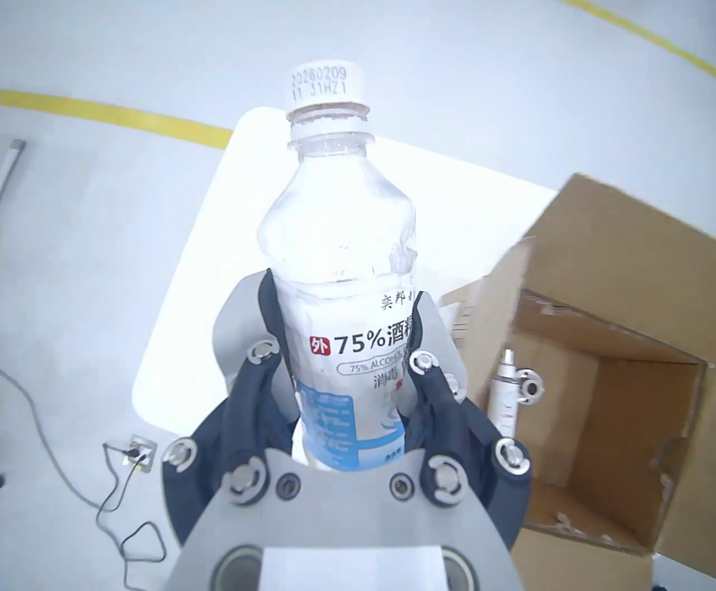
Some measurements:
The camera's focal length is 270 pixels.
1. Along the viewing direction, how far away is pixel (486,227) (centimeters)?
Pixel (486,227) sits about 45.9 centimeters away.
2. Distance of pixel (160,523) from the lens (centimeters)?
94.2 centimeters or so.
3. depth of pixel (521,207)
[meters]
About 0.461 meters.
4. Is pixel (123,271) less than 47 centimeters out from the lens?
No.
